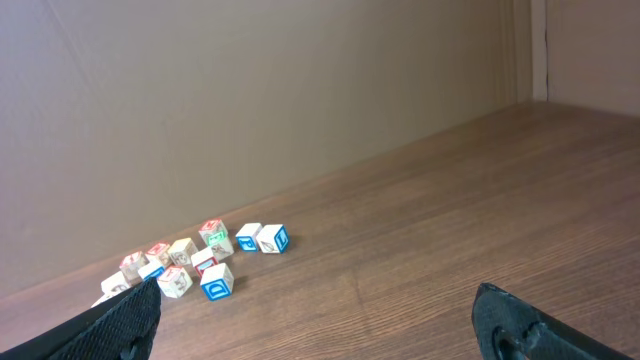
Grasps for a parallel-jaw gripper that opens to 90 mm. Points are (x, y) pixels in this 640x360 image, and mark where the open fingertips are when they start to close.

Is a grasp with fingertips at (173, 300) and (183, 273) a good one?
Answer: Yes

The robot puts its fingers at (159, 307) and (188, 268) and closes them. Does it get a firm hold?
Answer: Yes

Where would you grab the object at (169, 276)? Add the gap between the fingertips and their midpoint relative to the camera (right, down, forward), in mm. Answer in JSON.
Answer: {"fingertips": [[166, 303], [188, 271]], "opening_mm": 61, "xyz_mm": [-193, 150, 450]}

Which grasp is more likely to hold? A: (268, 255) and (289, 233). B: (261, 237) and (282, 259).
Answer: A

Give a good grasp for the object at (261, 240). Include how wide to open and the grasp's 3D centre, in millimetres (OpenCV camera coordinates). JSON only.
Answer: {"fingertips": [[267, 259], [288, 230]], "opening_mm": 63, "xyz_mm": [-55, 93, 465]}

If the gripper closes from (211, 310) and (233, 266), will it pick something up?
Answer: Yes

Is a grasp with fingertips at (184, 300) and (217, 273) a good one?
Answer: No

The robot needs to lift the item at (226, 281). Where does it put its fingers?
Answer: [[204, 301], [236, 273]]

